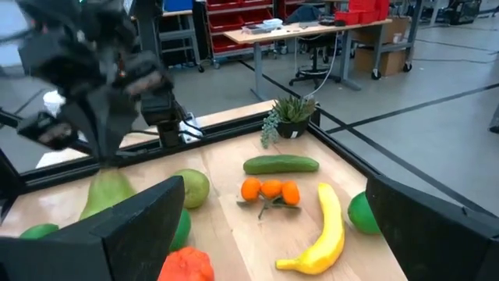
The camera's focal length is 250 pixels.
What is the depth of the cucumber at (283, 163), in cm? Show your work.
Real size: about 15.9 cm
Endpoints: (243, 165), (316, 162)
Size in the image = sqrt((316 - 243)^2 + (165 - 162)^2) = 73 px
Distance = focal length * real size / size in the image = 250 * 15.9 / 73 = 54.5 cm
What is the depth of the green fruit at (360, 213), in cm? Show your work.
Real size: about 5.8 cm
Endpoints: (354, 197), (368, 233)
Size in the image = sqrt((368 - 354)^2 + (233 - 197)^2) = 39 px
Distance = focal length * real size / size in the image = 250 * 5.8 / 39 = 37.2 cm
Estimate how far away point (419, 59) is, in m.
3.852
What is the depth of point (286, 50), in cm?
456.4
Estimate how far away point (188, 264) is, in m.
0.328
